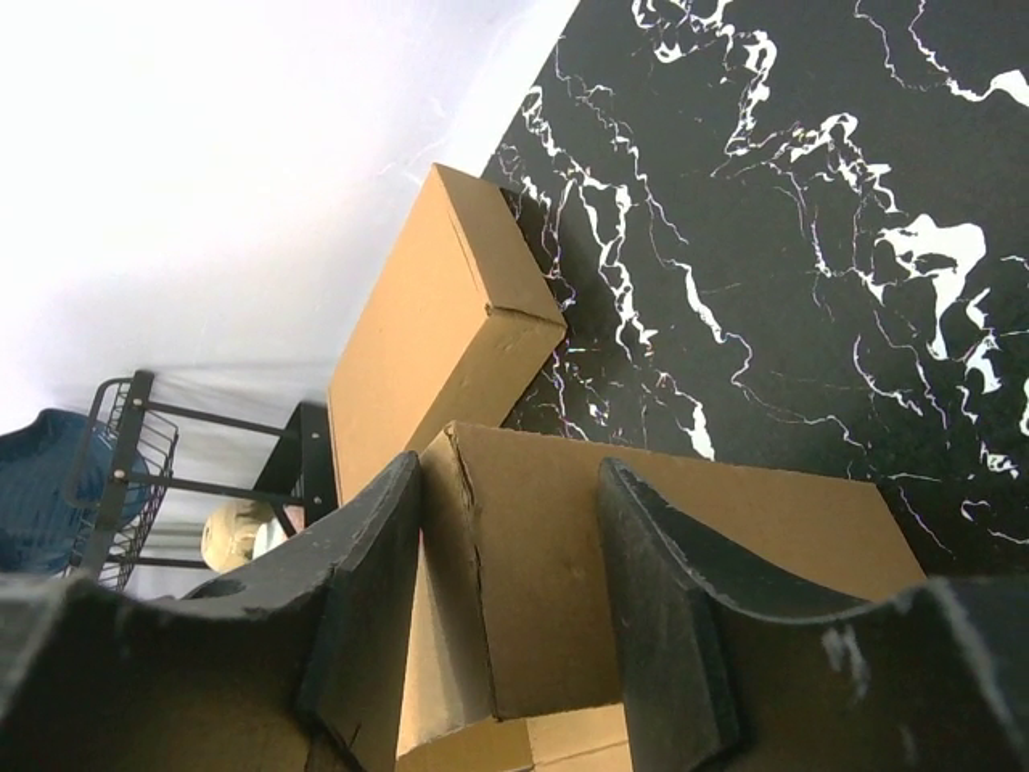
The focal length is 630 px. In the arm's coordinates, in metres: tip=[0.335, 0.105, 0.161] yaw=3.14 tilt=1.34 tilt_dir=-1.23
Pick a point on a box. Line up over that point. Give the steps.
Box: pixel (512, 639)
Spot straight below the gripper: (870, 509)
Offset right in the image ≈ 0.022 m, after correcting for the viewing angle (in raw pixels, the point is left of the landing spot)
Offset up in the image ≈ -0.035 m
Image right, in the arm's axes = (cos(yaw), sin(yaw)) = (cos(3.14), sin(3.14)) = (-1.000, 0.002)
Image up, in the arm's axes = (-sin(yaw), cos(yaw)) = (-0.002, -1.000)
Move = offset right × image right + offset up × image up = 0.022 × (-1.000, 0.002) + (-0.035) × (-0.002, -1.000) = (-0.022, 0.035) m
Target = tip + move = (0.335, 0.105) + (-0.022, 0.035) = (0.313, 0.140) m
Length of the move = √((-0.022)² + 0.035²) = 0.041 m
Already lined up (within 0.02 m)? 0.041 ≥ 0.02, so no
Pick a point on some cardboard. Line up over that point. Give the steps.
Cardboard: pixel (459, 325)
Spot straight below the gripper: (870, 509)
Offset right in the image ≈ -0.212 m
Offset up in the image ≈ 0.134 m
Image right, in the arm's axes = (cos(yaw), sin(yaw)) = (cos(3.14), sin(3.14)) = (-1.000, 0.002)
Image up, in the arm's axes = (-sin(yaw), cos(yaw)) = (-0.002, -1.000)
Move = offset right × image right + offset up × image up = -0.212 × (-1.000, 0.002) + 0.134 × (-0.002, -1.000) = (0.212, -0.134) m
Target = tip + move = (0.335, 0.105) + (0.212, -0.134) = (0.547, -0.029) m
Length of the move = √(0.212² + (-0.134)²) = 0.251 m
Already lined up (within 0.02 m)? 0.251 ≥ 0.02, so no
